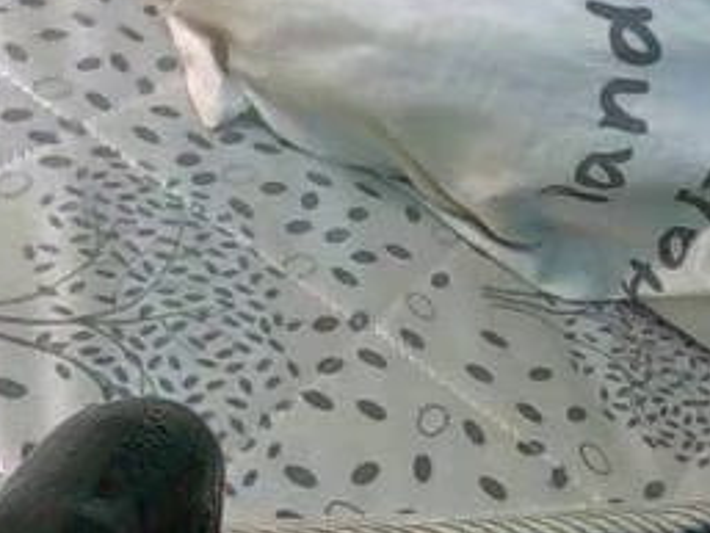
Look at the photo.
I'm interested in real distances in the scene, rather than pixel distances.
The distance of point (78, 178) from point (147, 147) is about 0.025 meters.
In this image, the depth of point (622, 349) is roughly 0.344 meters.
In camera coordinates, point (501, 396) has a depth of 0.310 meters.
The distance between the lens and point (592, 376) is 0.332 meters.
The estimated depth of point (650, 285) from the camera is 0.338 meters.
